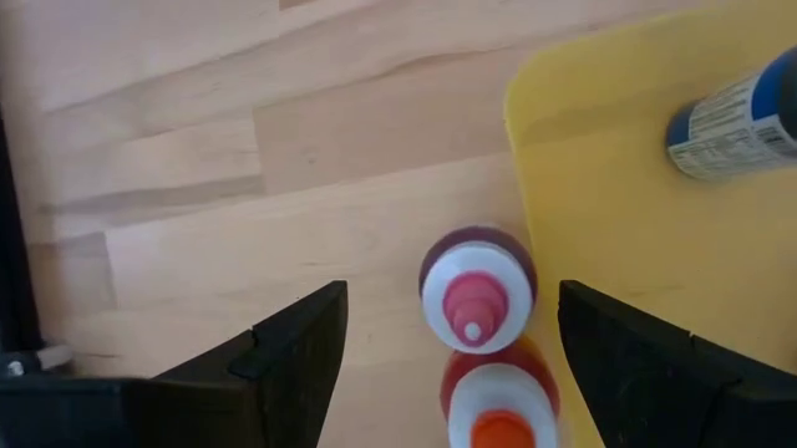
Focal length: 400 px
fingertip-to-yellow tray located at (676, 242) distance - 13.4 centimeters.
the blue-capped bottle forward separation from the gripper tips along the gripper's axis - 3.4 centimeters.
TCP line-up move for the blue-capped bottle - 9.5 centimeters to the right, 4.1 centimeters up.
